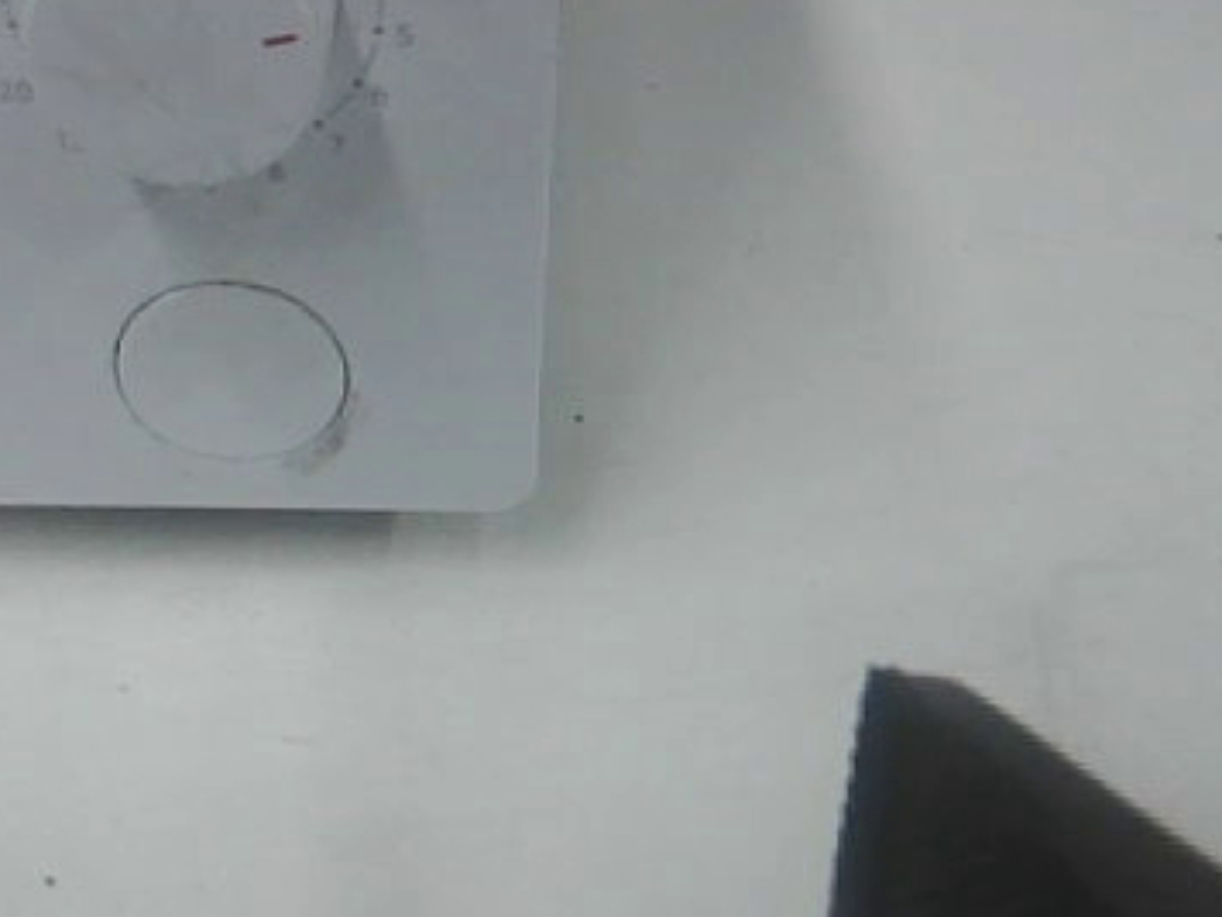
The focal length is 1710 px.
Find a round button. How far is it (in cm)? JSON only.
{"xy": [231, 365], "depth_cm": 25.6}
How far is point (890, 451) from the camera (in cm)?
31.0
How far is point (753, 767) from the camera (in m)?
0.257
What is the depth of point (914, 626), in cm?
27.8
